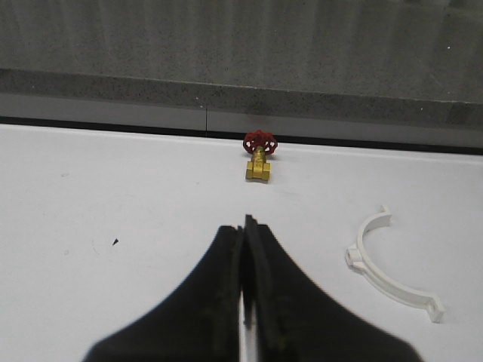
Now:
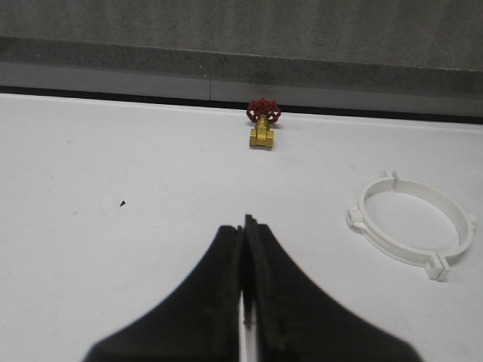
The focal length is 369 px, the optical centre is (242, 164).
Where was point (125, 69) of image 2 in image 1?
[121, 100]
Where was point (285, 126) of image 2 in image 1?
[282, 157]
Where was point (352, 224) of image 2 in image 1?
[351, 263]
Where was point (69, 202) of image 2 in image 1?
[61, 240]
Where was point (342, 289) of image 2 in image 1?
hidden
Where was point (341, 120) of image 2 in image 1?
[338, 150]
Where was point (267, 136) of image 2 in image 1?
[264, 169]
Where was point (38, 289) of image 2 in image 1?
[27, 337]
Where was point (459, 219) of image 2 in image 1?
[459, 257]
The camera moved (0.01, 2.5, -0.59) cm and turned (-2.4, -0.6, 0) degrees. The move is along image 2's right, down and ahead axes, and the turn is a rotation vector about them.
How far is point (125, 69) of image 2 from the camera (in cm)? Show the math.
Match in image 1: (121, 100)
Lens distortion: small
Corrected for the turn = (121, 100) rotated by (2.4, 0.6, 0) degrees = (124, 84)
Disparity in y = 84 - 69 = 15 px
Pixels from centre = 84 - 164 = -80 px
Depth = (focal length * move down - pixels from centre * move ahead) / disparity = (369 * 2.5 - (-80) * (-0.59)) / 15 = (922.5 - 47.2) / 15 = 875.3 / 15 = 58.4 cm
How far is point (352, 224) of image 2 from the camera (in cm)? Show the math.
Match in image 1: (351, 263)
Lens distortion: small
Corrected for the turn = (351, 263) rotated by (2.4, 0.6, 0) degrees = (354, 247)
Disparity in y = 247 - 224 = 23 px
Pixels from centre = 247 - 164 = 83 px
Depth = (focal length * move down - pixels from centre * move ahead) / disparity = (369 * 2.5 - 83 * (-0.59)) / 23 = (922.5 - (-48.97)) / 23 = 971.47 / 23 = 42.2 cm
